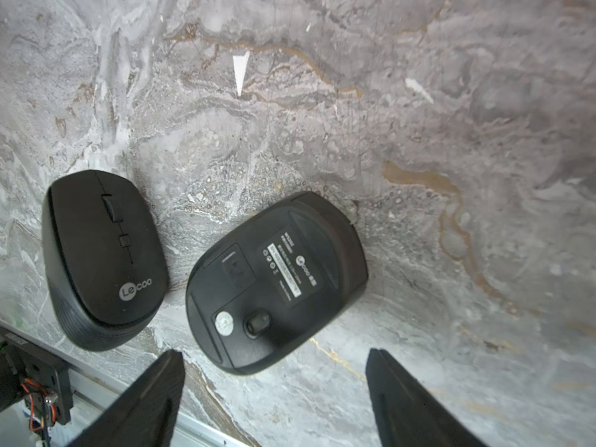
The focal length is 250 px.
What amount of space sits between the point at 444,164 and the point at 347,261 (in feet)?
0.173

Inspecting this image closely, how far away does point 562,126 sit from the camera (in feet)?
0.302

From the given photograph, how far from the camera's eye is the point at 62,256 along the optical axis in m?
0.114

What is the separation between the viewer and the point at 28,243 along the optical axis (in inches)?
9.07

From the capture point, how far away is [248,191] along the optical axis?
0.136m

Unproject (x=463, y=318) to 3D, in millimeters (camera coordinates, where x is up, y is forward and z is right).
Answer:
(-37, 112, 69)

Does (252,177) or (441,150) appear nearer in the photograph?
(441,150)

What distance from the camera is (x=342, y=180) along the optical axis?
11.9cm

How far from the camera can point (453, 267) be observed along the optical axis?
0.361 feet

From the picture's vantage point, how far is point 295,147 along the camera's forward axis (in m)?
0.123

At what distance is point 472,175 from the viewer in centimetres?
10.2

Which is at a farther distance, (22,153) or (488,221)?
(22,153)

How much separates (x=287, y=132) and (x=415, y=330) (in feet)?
0.346

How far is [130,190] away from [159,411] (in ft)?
0.410

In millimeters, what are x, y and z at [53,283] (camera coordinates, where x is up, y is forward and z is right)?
(-28, 117, -124)

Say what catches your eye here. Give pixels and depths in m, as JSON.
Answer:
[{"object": "overturned black mouse", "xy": [276, 282], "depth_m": 0.107}, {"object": "logo black mouse", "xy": [105, 260], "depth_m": 0.127}]

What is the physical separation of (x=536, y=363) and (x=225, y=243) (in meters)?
0.135

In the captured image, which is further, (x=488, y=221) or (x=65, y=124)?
(x=65, y=124)
